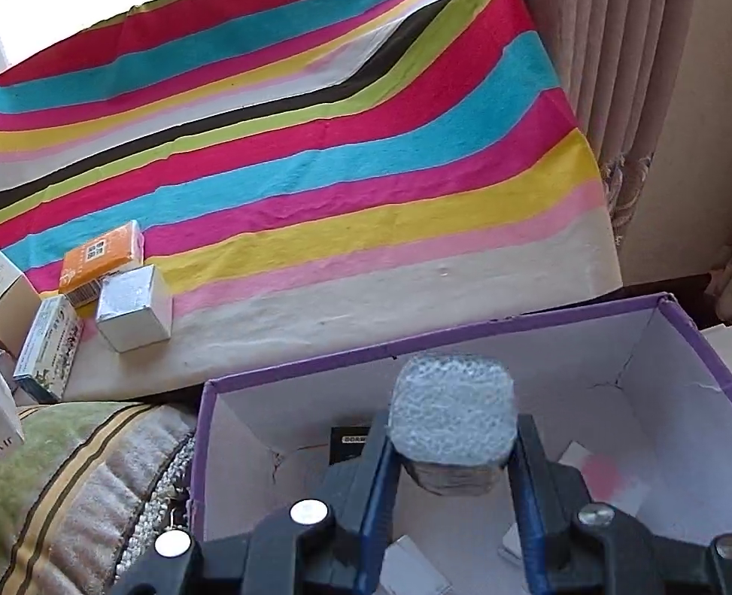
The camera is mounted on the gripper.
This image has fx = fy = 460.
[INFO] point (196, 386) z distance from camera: 269 millimeters
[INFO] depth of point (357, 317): 282 millimeters
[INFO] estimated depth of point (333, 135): 438 millimeters
